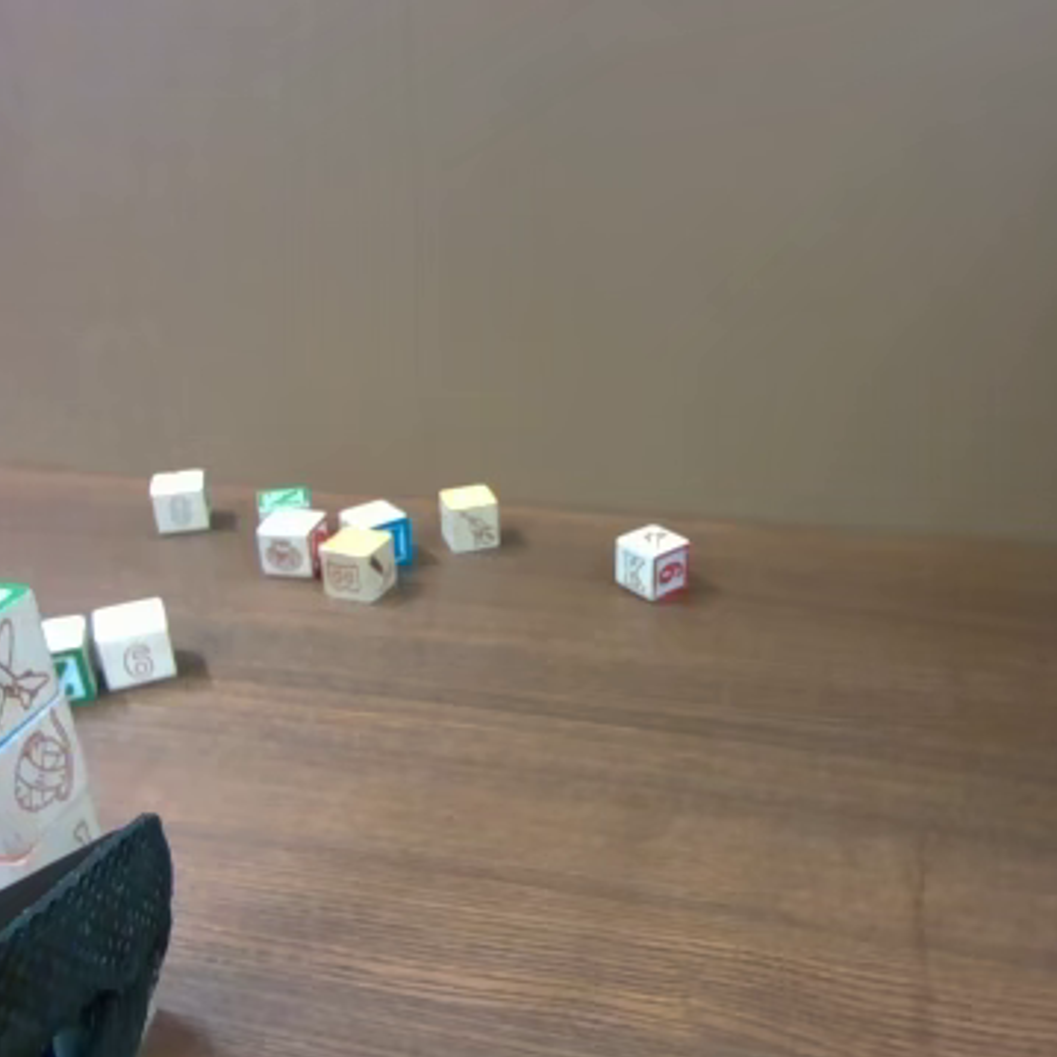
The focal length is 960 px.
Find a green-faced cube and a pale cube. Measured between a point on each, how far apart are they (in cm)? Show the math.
Green-faced cube: at (69, 622), depth ≈ 44.6 cm
Pale cube: at (128, 622), depth ≈ 44.8 cm
Offset across the image ≈ 2.7 cm
Depth offset = 44.8 − 44.6 = 0.2 cm
Straight-line distance = √(offset across the image² + depth offset²) = √(2.7² + 0.2²) = 2.7 cm
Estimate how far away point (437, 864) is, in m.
0.35
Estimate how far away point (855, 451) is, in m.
0.61
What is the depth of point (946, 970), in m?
0.31
